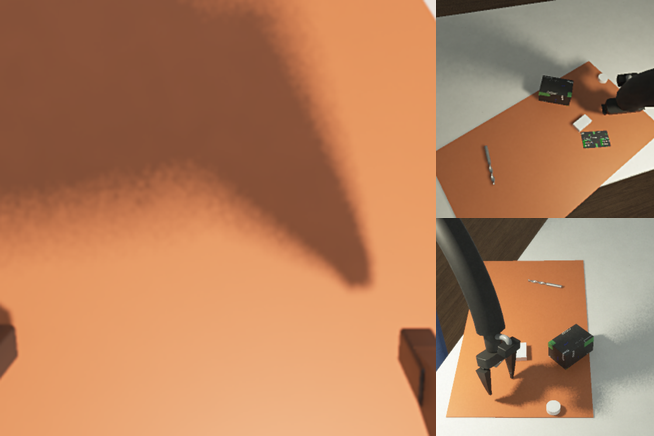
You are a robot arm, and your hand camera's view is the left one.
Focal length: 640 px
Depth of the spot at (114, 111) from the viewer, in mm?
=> 138 mm
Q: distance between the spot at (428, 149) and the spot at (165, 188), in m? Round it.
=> 0.06 m
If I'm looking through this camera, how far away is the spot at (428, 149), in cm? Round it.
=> 15 cm
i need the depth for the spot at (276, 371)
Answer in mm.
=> 143 mm
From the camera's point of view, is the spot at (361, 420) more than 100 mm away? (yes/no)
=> yes
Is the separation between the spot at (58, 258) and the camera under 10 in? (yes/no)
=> yes
